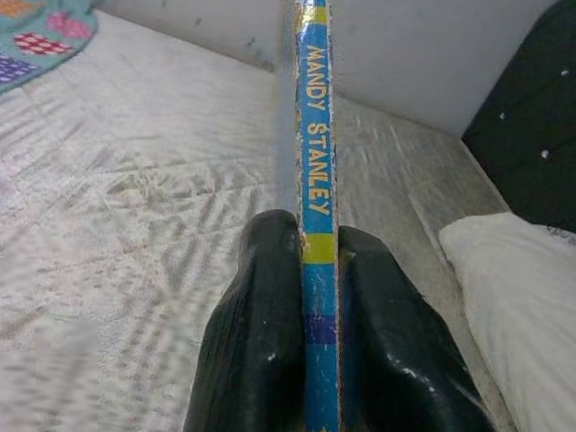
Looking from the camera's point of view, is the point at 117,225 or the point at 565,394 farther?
the point at 117,225

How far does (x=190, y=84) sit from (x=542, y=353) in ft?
3.207

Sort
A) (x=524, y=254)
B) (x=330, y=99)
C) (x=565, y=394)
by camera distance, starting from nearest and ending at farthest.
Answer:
(x=330, y=99), (x=565, y=394), (x=524, y=254)

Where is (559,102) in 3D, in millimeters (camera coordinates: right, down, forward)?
(725, -303, 1048)

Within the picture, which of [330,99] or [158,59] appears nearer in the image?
[330,99]

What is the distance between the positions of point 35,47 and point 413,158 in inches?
40.81

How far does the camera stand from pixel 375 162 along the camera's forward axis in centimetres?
106.5

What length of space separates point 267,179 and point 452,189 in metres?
0.572

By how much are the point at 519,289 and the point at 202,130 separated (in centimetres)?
69.2

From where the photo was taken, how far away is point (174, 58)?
1.184 m

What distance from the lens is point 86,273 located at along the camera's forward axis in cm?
50.3

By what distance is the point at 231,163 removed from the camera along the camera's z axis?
2.694 ft

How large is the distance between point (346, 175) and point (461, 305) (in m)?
0.393

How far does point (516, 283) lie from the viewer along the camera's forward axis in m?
0.630

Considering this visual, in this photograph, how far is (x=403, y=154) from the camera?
1.177 meters

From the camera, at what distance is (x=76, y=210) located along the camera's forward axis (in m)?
0.583

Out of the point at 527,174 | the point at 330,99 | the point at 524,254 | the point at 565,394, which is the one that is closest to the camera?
the point at 330,99

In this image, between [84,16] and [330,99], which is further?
[84,16]

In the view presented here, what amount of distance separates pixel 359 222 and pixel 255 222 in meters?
0.734

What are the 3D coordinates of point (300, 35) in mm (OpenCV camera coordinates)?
(3, -45, 98)

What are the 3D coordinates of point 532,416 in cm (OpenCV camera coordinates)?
(30.6, 25.1, 49.7)

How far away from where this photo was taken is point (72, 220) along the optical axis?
56.4 cm

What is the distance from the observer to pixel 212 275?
0.569m
